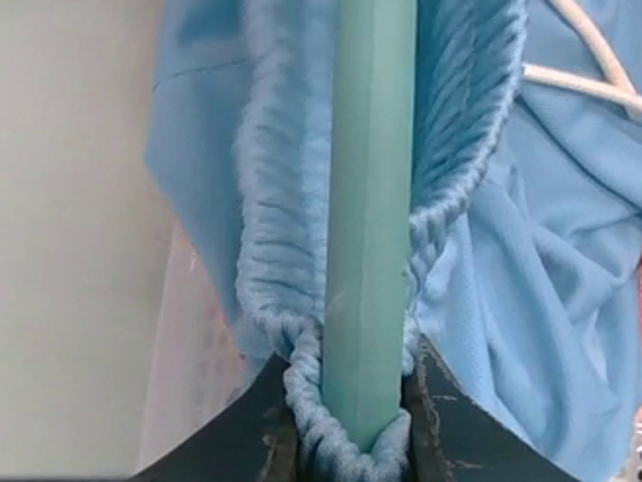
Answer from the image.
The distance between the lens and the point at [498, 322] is 10.8 inches.
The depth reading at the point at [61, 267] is 14.8 inches.
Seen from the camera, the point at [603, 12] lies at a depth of 11.2 inches.
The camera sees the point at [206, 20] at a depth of 9.7 inches.
